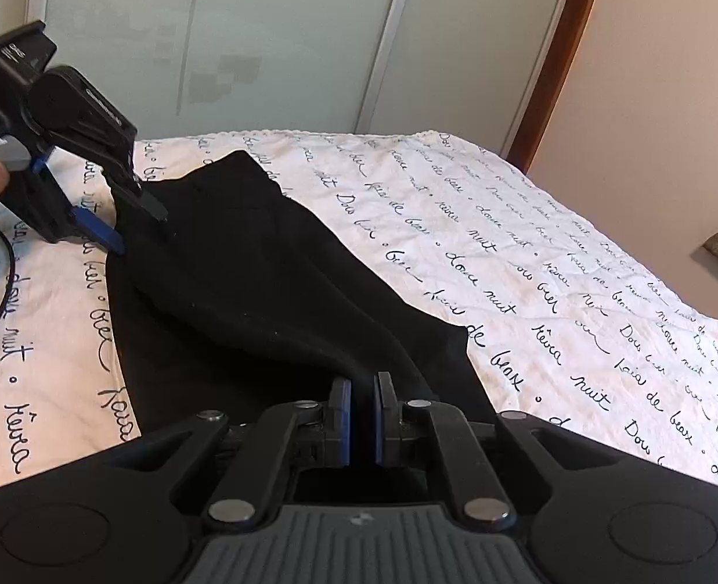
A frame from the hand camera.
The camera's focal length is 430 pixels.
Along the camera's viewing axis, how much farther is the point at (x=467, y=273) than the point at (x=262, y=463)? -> 34.3 cm
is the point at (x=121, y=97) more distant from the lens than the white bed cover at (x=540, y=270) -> Yep
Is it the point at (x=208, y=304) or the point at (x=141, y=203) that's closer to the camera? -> The point at (x=208, y=304)
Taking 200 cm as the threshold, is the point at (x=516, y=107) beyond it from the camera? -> Nope
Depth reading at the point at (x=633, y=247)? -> 122.1 cm
